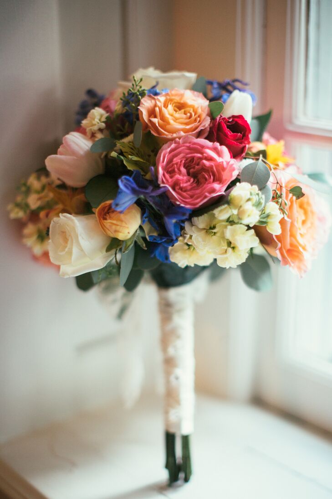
Give me the depth of the white rose located at (161, 80). Use mm. Roughly is fine. 848
depth from camera for the peach rose located at (176, 114)
Use mm. Roughly is fine. 765
Has the white ribbon wrap located at (179, 353) got more than 2000mm of space between it and the camera? Return a boolean. False
Need to know the nearer one: the blue delphinium flower located at (153, 210) or the spot at (327, 68). blue delphinium flower located at (153, 210)
How far is the white rose located at (161, 80) away from the white ribbon wrap located at (179, 353)? Use mm. Roughly is fine. 308
depth of the spot at (186, 45)
Use mm. Roughly is fine. 1001
is the pink garden rose located at (195, 170) further away than 300mm from cam
Return a boolean. True
The spot at (275, 413) and the eucalyptus sprig located at (133, 97): distance? Use mm. Roughly is fine. 478
